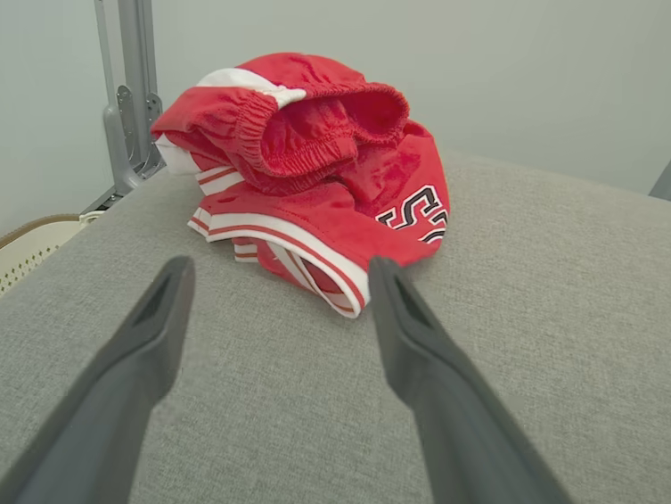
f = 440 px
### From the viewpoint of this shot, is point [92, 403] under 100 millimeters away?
yes

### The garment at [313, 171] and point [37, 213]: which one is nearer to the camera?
the garment at [313, 171]

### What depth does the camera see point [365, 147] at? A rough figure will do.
323 millimeters

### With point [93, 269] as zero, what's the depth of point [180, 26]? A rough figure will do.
525 millimeters

